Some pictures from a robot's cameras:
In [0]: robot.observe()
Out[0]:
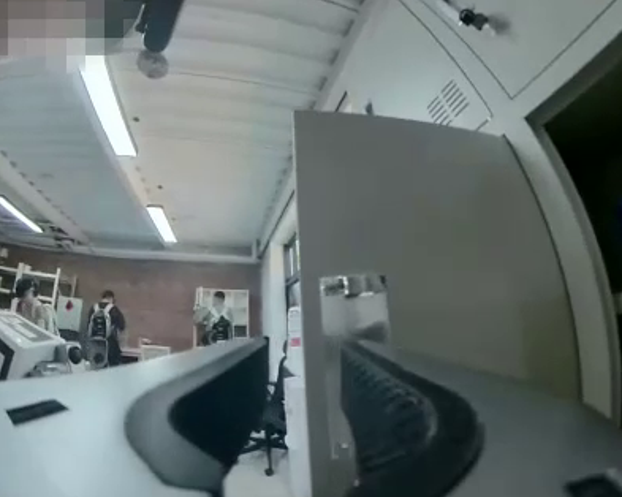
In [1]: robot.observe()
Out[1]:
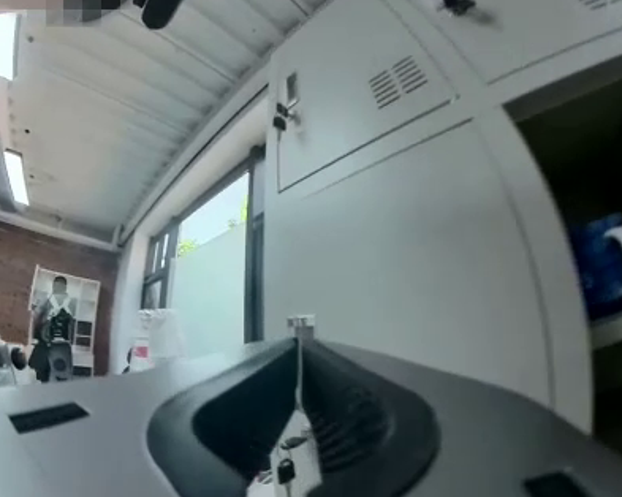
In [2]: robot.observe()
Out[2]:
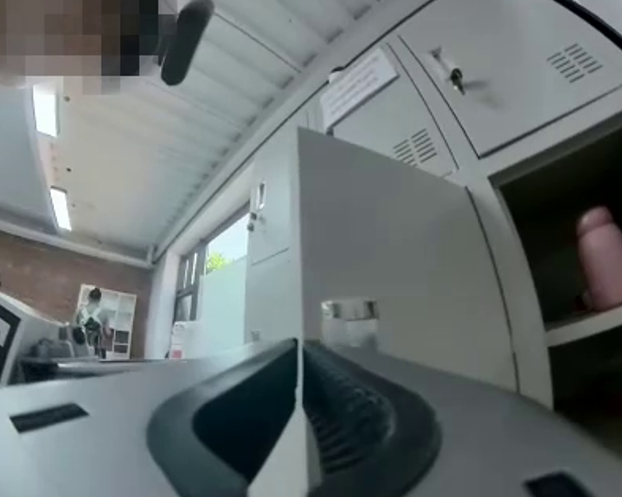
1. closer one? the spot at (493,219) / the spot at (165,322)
spot at (493,219)
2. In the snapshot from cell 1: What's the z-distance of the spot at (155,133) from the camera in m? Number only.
1.82
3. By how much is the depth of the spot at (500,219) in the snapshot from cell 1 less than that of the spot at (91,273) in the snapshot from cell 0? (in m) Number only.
3.59
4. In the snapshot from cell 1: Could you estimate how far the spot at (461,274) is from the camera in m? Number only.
0.18
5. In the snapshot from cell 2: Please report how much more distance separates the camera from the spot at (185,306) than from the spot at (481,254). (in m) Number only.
3.03
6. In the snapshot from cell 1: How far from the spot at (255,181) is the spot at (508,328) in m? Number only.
1.70
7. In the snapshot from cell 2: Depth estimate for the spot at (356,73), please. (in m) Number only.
0.51
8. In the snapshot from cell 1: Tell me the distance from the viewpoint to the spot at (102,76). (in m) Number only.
1.16
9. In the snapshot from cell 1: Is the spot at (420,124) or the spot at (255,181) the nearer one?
spot at (420,124)
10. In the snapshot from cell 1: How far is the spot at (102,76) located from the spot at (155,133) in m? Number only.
0.71
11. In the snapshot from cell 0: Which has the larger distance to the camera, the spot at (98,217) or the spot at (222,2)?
spot at (98,217)
